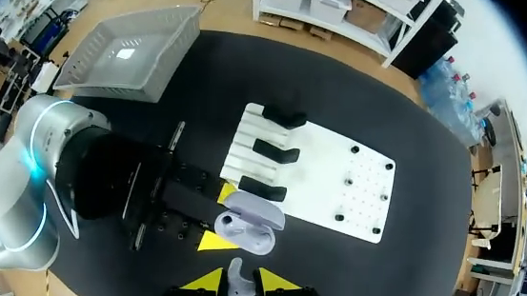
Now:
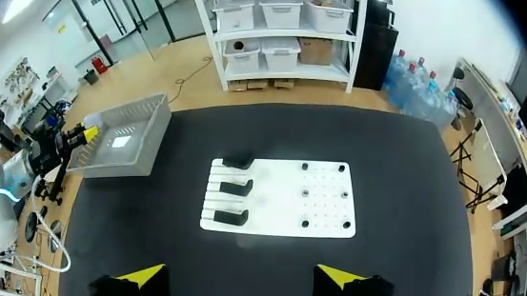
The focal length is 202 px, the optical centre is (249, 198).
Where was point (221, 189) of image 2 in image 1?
[254, 148]
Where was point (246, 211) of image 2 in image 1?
[284, 187]
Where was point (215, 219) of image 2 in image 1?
[242, 186]
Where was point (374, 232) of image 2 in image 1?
[395, 245]
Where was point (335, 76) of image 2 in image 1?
[377, 47]
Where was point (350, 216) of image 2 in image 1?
[381, 221]
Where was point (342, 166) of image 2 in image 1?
[390, 164]
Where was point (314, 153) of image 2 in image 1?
[362, 135]
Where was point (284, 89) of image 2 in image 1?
[319, 39]
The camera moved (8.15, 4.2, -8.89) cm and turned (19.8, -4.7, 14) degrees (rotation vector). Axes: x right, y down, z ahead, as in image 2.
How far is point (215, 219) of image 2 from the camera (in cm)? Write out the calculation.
Same point in image 1: (242, 186)
Lens distortion: small
Corrected for the turn = (242, 186) rotated by (-19.8, 4.7, -14) degrees = (265, 257)
Shift in x = 265 - 215 = 50 px
Pixels from centre = 265 - 249 = 16 px
Depth = (focal length × move right - pixels from centre × move ahead) / shift = (202 × 8.15 - 16 × (-8.89)) / 50 = (1646.3 - (-142.24)) / 50 = 1788.54 / 50 = 35.8 cm
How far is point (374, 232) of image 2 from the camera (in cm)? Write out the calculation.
Same point in image 1: (395, 245)
Lens distortion: too large to triangulate
Depth ≈ 33.0 cm
